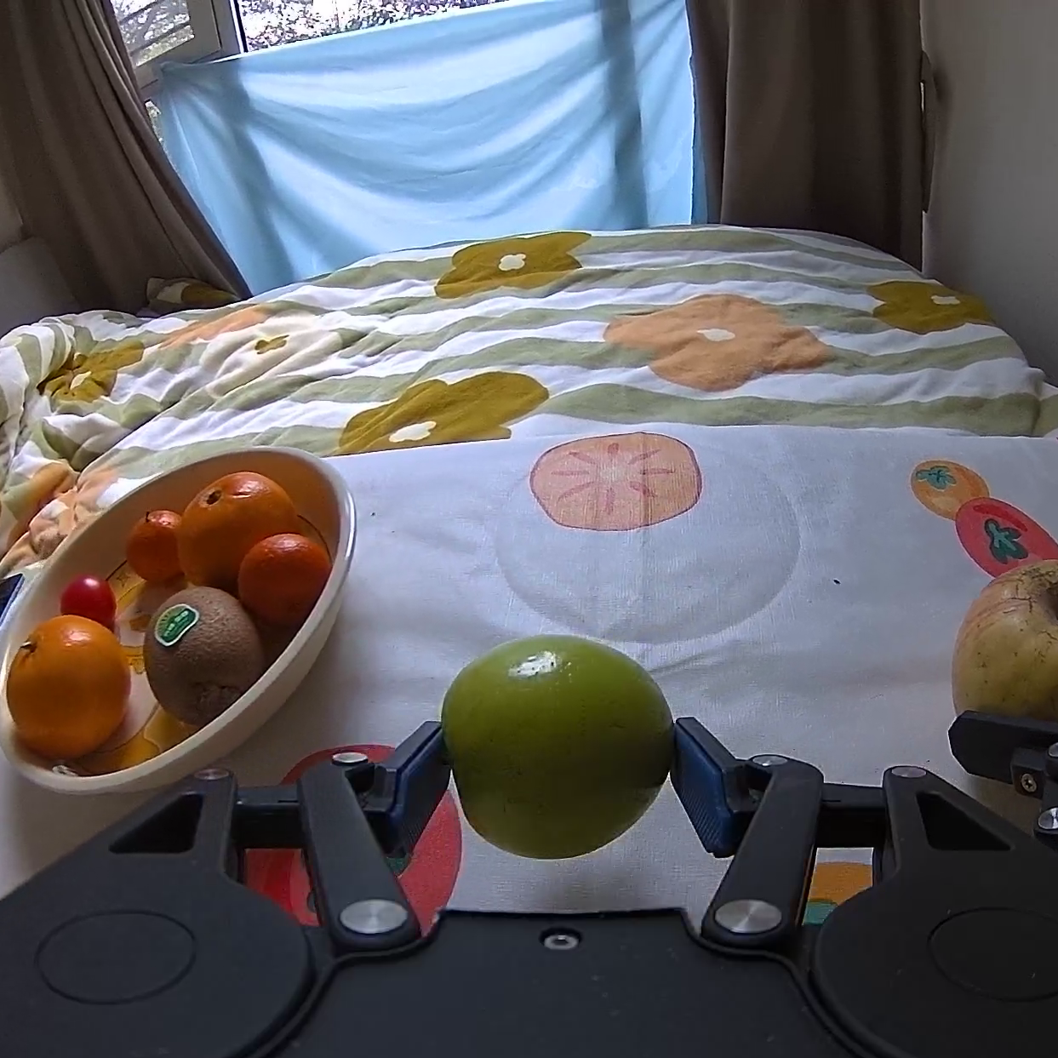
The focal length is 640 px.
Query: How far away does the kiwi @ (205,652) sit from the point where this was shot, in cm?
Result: 19.4
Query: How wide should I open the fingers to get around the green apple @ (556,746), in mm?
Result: 50
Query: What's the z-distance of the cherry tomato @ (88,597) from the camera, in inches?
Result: 9.6
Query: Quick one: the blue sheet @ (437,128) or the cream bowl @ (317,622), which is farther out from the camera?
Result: blue sheet
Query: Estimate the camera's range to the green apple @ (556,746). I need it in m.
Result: 0.125
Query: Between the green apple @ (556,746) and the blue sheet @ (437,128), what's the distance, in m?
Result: 1.541
